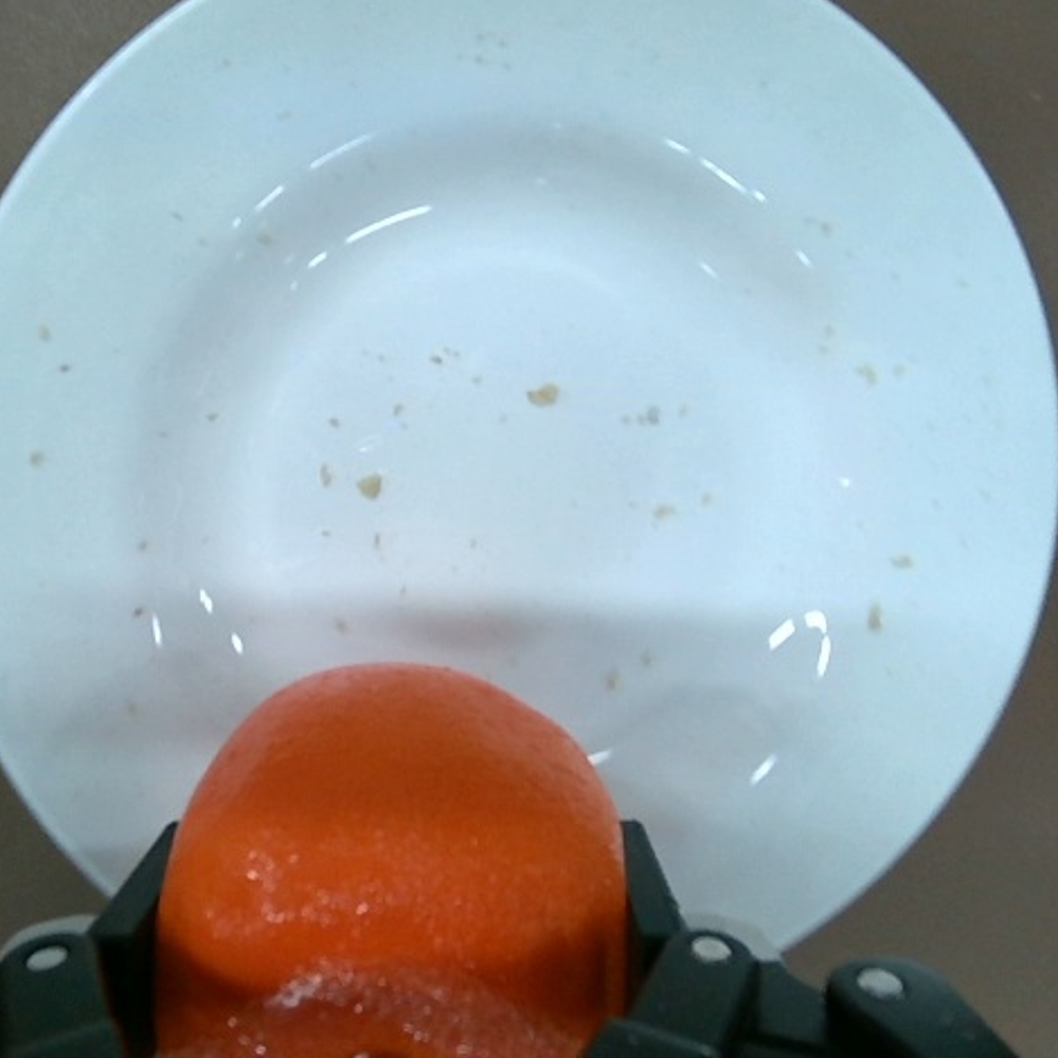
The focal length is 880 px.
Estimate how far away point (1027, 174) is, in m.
0.201
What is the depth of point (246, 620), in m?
0.193
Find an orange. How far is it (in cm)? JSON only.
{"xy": [395, 879], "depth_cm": 10.8}
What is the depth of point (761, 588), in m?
0.202
